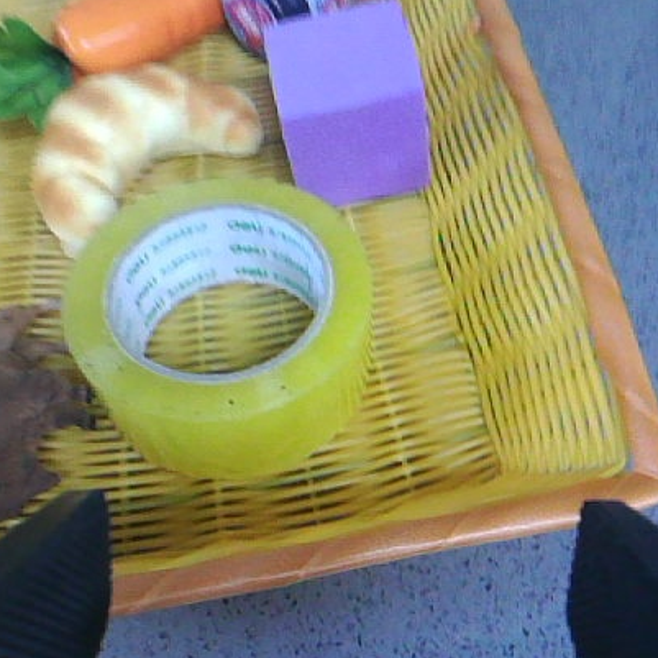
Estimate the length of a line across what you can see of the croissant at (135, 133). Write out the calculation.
True size ≈ 9.9 cm
Edges: (34, 190), (223, 85)
Size in the image = √((223 − 34)² + (190 − 85)²) = 216 px
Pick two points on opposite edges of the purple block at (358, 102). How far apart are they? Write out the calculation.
True size ≈ 5.8 cm
Edges: (279, 119), (423, 90)
Size in the image = √((423 − 279)² + (119 − 90)²) = 147 px
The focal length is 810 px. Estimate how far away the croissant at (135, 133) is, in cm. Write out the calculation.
Depth = focal length × true size ÷ size in the image = 810 × 9.9 ÷ 216 = 37.1 cm
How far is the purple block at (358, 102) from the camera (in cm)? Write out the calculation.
Depth = focal length × true size ÷ size in the image = 810 × 5.8 ÷ 147 = 32.0 cm
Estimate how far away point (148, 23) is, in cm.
39.3
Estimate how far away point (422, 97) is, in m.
0.32
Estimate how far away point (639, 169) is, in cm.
39.5
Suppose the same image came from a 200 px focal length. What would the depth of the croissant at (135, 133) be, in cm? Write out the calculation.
Depth = focal length × true size ÷ size in the image = 200 × 9.9 ÷ 216 = 9.2 cm
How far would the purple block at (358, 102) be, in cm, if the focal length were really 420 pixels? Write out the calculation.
Depth = focal length × true size ÷ size in the image = 420 × 5.8 ÷ 147 = 16.6 cm
